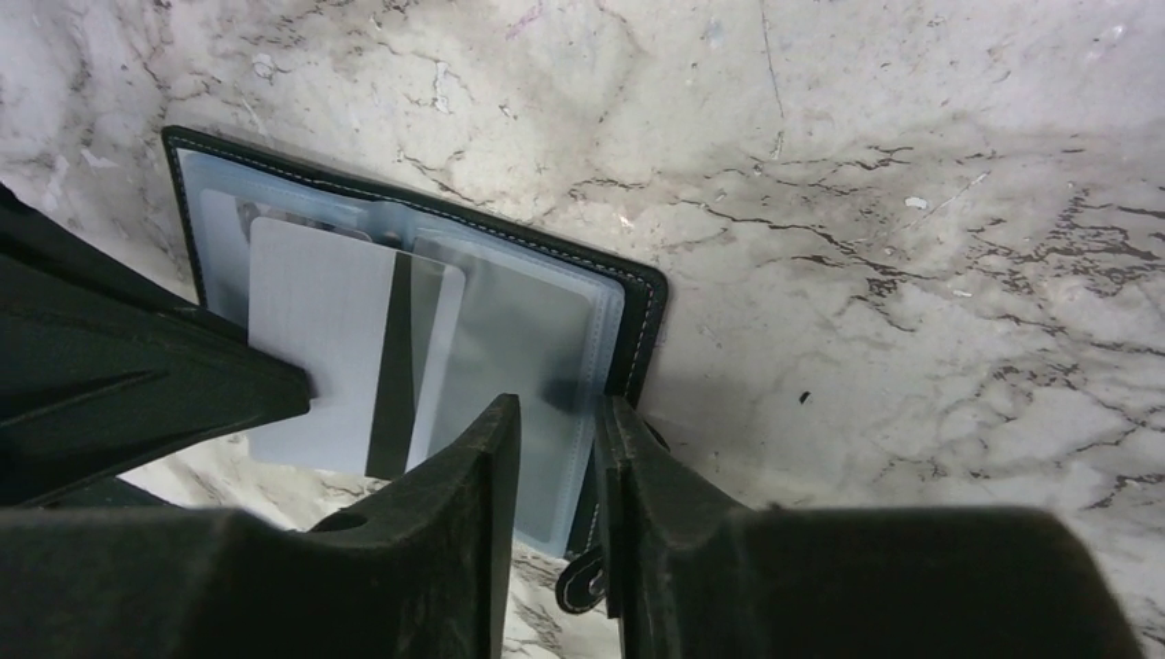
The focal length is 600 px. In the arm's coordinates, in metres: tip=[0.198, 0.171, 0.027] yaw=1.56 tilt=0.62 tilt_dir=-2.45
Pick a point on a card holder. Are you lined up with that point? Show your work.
Card holder: at (559, 316)
Spot straight below the gripper: (580, 385)
Gap right in the picture ≈ -0.006 m
Gap up in the picture ≈ 0.019 m
Picture right, in the arm's axes = (cos(yaw), sin(yaw)) = (cos(1.56), sin(1.56)) = (0.011, 1.000)
Picture up, in the arm's axes = (-sin(yaw), cos(yaw)) = (-1.000, 0.011)
Move = gap right × picture right + gap up × picture up = -0.006 × (0.011, 1.000) + 0.019 × (-1.000, 0.011) = (-0.019, -0.006) m
Target = tip + move = (0.198, 0.171) + (-0.019, -0.006) = (0.179, 0.165) m
Distance to move = √((-0.019)² + (-0.006)²) = 0.01992 m
Lined up (within 0.02 m)? 0.01992 < 0.02, so yes
